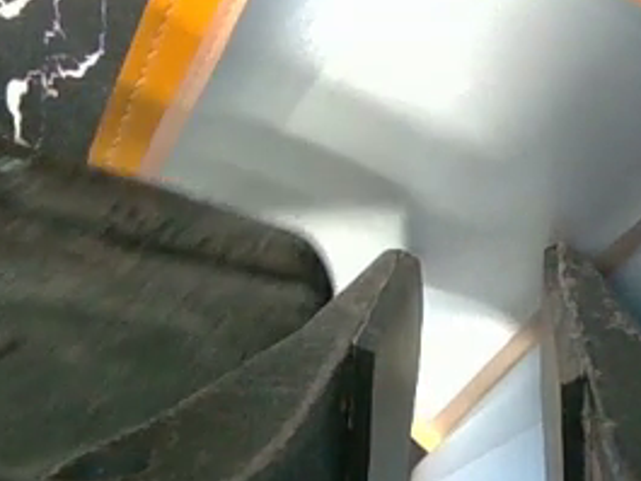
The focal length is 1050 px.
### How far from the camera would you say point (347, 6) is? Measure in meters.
0.136

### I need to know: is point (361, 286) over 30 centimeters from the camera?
No

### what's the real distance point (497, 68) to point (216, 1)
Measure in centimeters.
4.2

